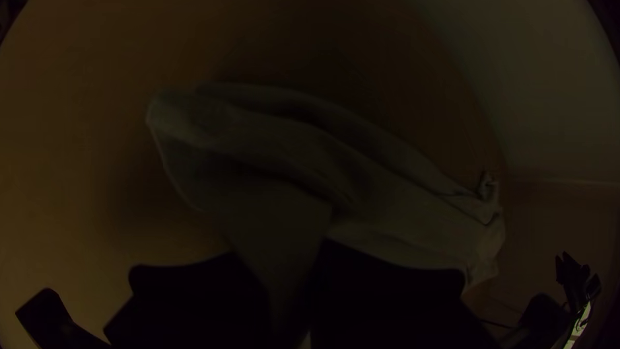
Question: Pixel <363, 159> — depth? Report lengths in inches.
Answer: about 5.5 inches

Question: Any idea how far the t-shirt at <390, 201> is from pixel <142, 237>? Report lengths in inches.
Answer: about 6.0 inches

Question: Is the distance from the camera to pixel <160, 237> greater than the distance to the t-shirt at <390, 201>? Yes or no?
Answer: no

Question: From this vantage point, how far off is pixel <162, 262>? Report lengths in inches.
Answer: about 3.5 inches

